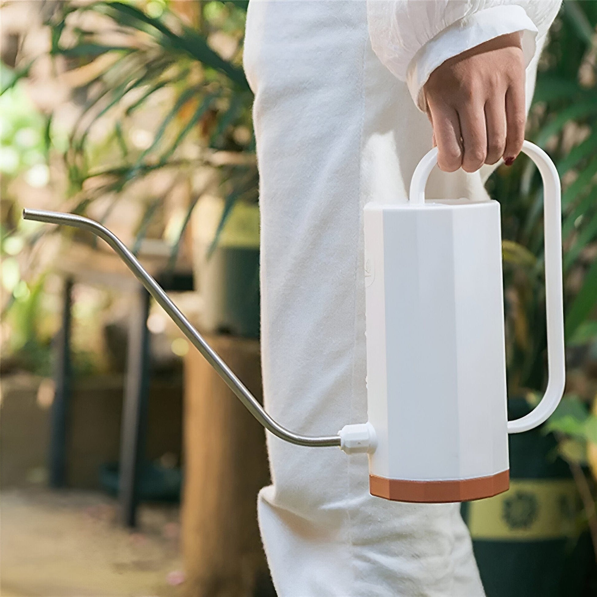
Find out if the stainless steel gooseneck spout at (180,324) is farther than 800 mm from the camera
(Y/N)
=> Y
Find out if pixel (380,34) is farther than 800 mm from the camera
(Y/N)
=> Y
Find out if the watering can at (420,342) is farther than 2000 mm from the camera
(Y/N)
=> N
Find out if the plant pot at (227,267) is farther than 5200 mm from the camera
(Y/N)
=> N
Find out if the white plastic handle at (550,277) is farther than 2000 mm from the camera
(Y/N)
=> N
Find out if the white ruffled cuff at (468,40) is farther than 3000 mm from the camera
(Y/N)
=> N
